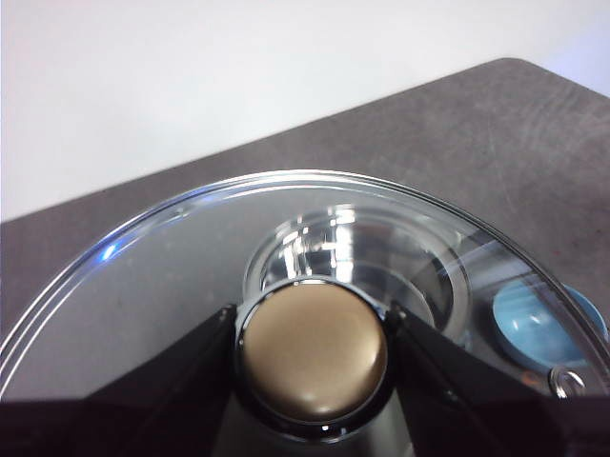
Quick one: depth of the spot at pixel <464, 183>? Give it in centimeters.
76 centimeters.
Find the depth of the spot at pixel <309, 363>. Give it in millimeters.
101 millimeters.
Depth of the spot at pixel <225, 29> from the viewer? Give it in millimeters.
752 millimeters.
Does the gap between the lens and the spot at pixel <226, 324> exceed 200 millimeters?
No.
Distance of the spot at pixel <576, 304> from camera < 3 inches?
No.
